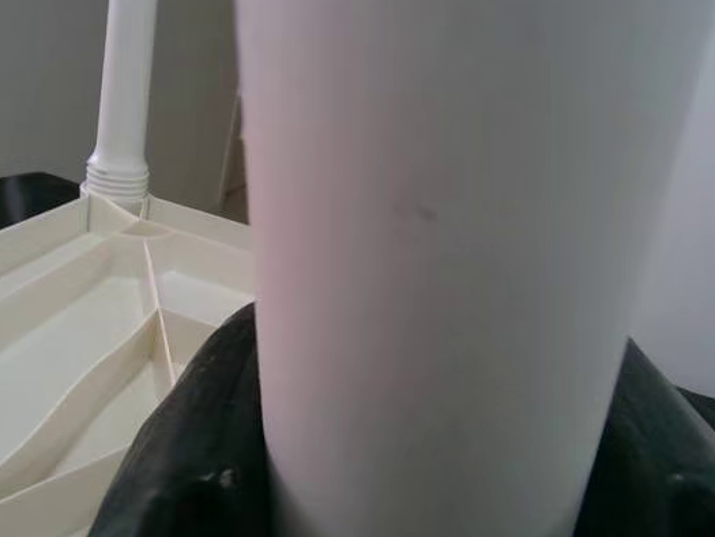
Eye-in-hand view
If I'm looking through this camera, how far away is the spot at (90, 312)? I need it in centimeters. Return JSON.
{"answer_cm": 29.0}
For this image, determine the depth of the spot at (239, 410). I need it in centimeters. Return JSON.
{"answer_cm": 6.2}
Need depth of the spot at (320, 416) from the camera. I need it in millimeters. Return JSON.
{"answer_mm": 56}
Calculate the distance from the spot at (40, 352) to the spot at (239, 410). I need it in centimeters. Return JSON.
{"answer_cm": 23.0}
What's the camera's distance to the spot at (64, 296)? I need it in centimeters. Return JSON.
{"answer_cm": 29.3}
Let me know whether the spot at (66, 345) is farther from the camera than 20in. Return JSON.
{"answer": false}
